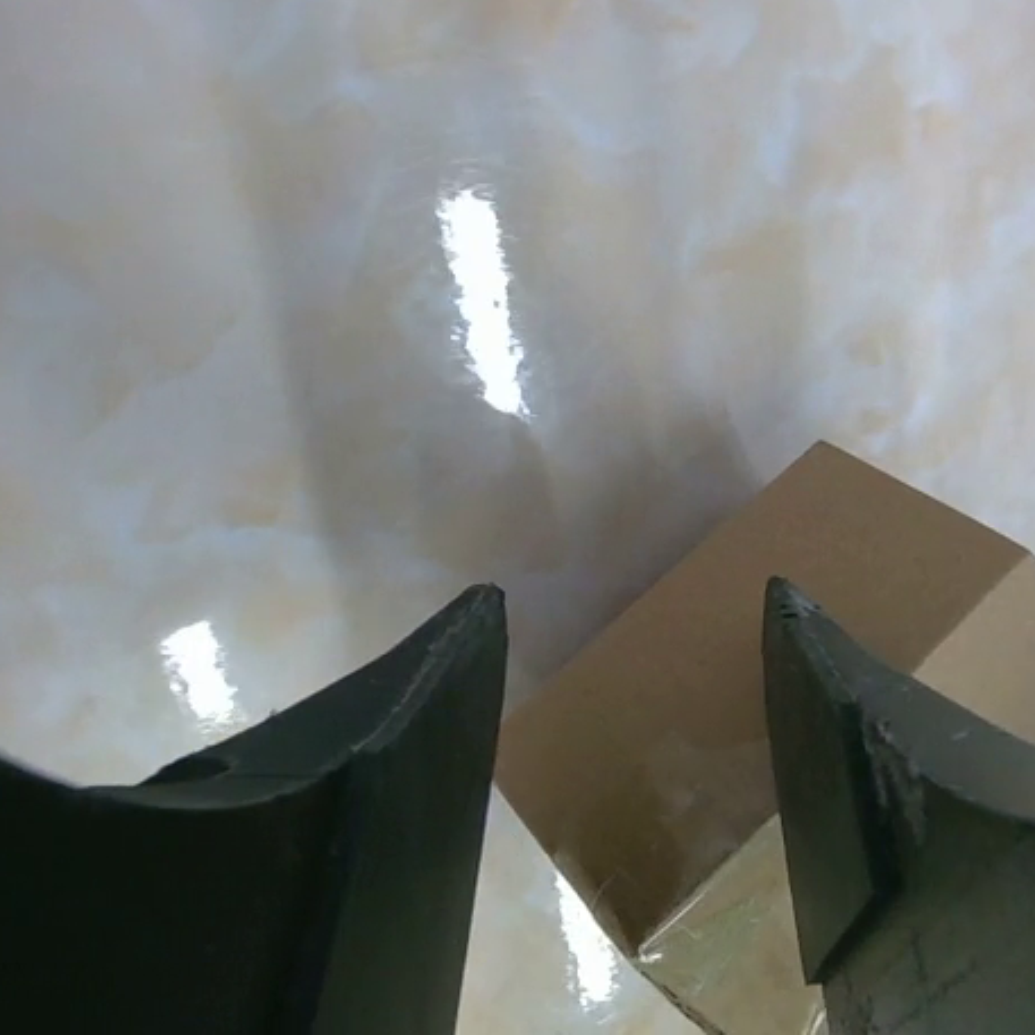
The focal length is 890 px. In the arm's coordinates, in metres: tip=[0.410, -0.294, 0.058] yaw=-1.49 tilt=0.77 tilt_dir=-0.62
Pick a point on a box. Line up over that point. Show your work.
Box: pixel (637, 762)
Where the gripper would land: (532, 537)
Error right in the picture ≈ -0.005 m (as if seen from straight overhead; perspective puts the point's pixel right of the landing spot)
Error up in the picture ≈ -0.022 m
Picture right, in the arm's axes = (cos(yaw), sin(yaw)) = (cos(-1.49), sin(-1.49)) = (0.081, -0.997)
Picture up, in the arm's axes = (-sin(yaw), cos(yaw)) = (0.997, 0.081)
Move = error right × picture right + error up × picture up = -0.005 × (0.081, -0.997) + (-0.022) × (0.997, 0.081) = (-0.022, 0.003) m
Goal = tip + move = (0.410, -0.294) + (-0.022, 0.003) = (0.388, -0.291) m
Distance to move = √((-0.022)² + 0.003²) = 0.022 m
Lined up to begin with (within 0.02 m)? 0.022 ≥ 0.02, so no
